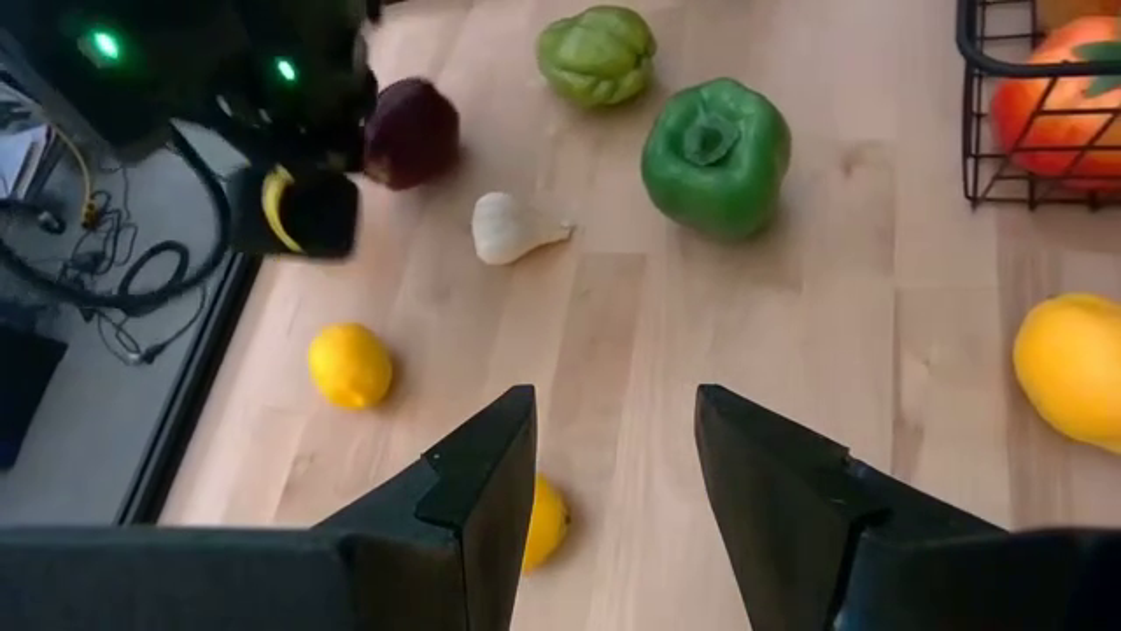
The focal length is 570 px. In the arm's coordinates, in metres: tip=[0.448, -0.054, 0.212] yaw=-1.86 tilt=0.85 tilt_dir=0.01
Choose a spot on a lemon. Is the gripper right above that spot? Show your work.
Lemon: at (347, 356)
Going straight down, the gripper lands at: (718, 533)
Offset right in the picture ≈ -0.219 m
Offset up in the picture ≈ 0.111 m
Picture right, in the arm's axes = (cos(yaw), sin(yaw)) = (cos(-1.86), sin(-1.86)) = (-0.285, -0.958)
Picture up, in the arm's axes = (-sin(yaw), cos(yaw)) = (0.958, -0.285)
Move = offset right × picture right + offset up × picture up = -0.219 × (-0.285, -0.958) + 0.111 × (0.958, -0.285) = (0.169, 0.178) m
Target = tip + move = (0.448, -0.054) + (0.169, 0.178) = (0.617, 0.124) m
Distance to move = √(0.169² + 0.178²) = 0.245 m
Lined up (within 0.02 m)? 0.245 ≥ 0.02, so no
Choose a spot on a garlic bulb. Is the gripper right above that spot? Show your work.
Garlic bulb: at (512, 233)
Going straight down, the gripper lands at: (718, 533)
Offset right in the picture ≈ -0.108 m
Offset up in the picture ≈ 0.185 m
Picture right, in the arm's axes = (cos(yaw), sin(yaw)) = (cos(-1.86), sin(-1.86)) = (-0.285, -0.958)
Picture up, in the arm's axes = (-sin(yaw), cos(yaw)) = (0.958, -0.285)
Move = offset right × picture right + offset up × picture up = -0.108 × (-0.285, -0.958) + 0.185 × (0.958, -0.285) = (0.208, 0.051) m
Target = tip + move = (0.448, -0.054) + (0.208, 0.051) = (0.656, -0.003) m
Distance to move = √(0.208² + 0.051²) = 0.214 m
Lined up (within 0.02 m)? 0.214 ≥ 0.02, so no
